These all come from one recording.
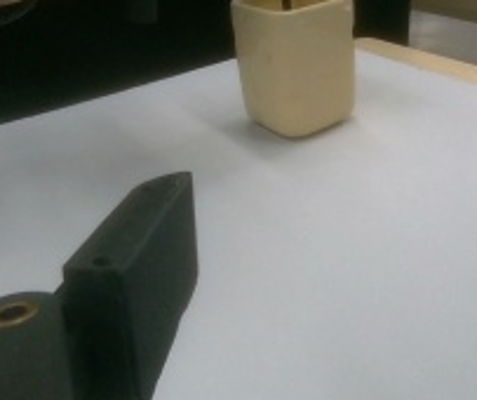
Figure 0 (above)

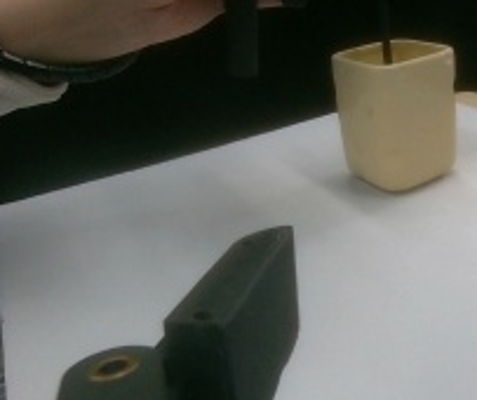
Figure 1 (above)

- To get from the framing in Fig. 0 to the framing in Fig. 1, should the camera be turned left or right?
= left
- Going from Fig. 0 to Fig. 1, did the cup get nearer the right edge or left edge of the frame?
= right edge
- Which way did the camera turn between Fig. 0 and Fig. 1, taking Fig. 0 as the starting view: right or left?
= left
